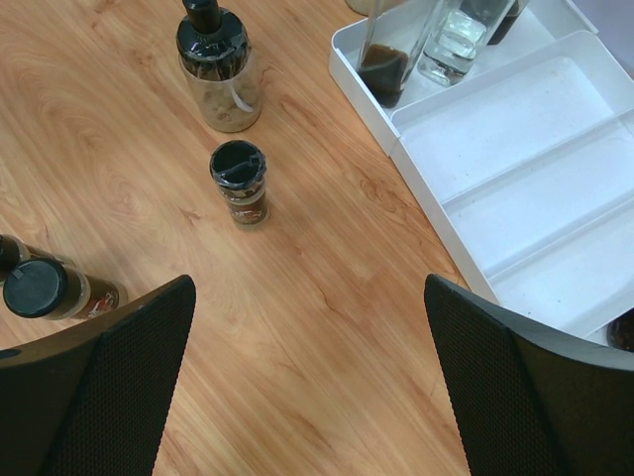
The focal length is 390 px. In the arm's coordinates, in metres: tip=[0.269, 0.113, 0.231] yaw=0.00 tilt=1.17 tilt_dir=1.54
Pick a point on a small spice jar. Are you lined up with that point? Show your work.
Small spice jar: pixel (45, 288)
Spot straight below the gripper: (294, 327)
Gap right in the picture ≈ -0.168 m
Gap up in the picture ≈ 0.016 m
Picture right, in the arm's axes = (cos(yaw), sin(yaw)) = (cos(0.00), sin(0.00)) = (1.000, 0.000)
Picture up, in the arm's axes = (-sin(yaw), cos(yaw)) = (0.000, 1.000)
Move = gap right * picture right + gap up * picture up = -0.168 * (1.000, 0.000) + 0.016 * (0.000, 1.000) = (-0.168, 0.016) m
New position = tip + move = (0.269, 0.113) + (-0.168, 0.016) = (0.101, 0.129) m
Distance to move = sqrt((-0.168)^2 + 0.016^2) = 0.169 m
Lined up (within 0.02 m)? 0.169 >= 0.02, so no
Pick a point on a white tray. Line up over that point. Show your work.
White tray: pixel (513, 158)
Spot straight below the gripper: (294, 327)
Gap right in the picture ≈ 0.232 m
Gap up in the picture ≈ 0.177 m
Picture right, in the arm's axes = (cos(yaw), sin(yaw)) = (cos(0.00), sin(0.00)) = (1.000, 0.000)
Picture up, in the arm's axes = (-sin(yaw), cos(yaw)) = (0.000, 1.000)
Move = gap right * picture right + gap up * picture up = 0.232 * (1.000, 0.000) + 0.177 * (0.000, 1.000) = (0.232, 0.177) m
New position = tip + move = (0.269, 0.113) + (0.232, 0.177) = (0.501, 0.290) m
Distance to move = sqrt(0.232^2 + 0.177^2) = 0.292 m
Already lined up (within 0.02 m)? 0.292 >= 0.02, so no
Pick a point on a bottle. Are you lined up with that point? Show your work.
Bottle: pixel (219, 66)
Spot straight below the gripper: (294, 327)
Gap right in the picture ≈ -0.067 m
Gap up in the picture ≈ 0.197 m
Picture right, in the arm's axes = (cos(yaw), sin(yaw)) = (cos(0.00), sin(0.00)) = (1.000, 0.000)
Picture up, in the arm's axes = (-sin(yaw), cos(yaw)) = (0.000, 1.000)
Move = gap right * picture right + gap up * picture up = -0.067 * (1.000, 0.000) + 0.197 * (0.000, 1.000) = (-0.067, 0.197) m
New position = tip + move = (0.269, 0.113) + (-0.067, 0.197) = (0.202, 0.310) m
Distance to move = sqrt((-0.067)^2 + 0.197^2) = 0.208 m
Lined up (within 0.02 m)? 0.208 >= 0.02, so no
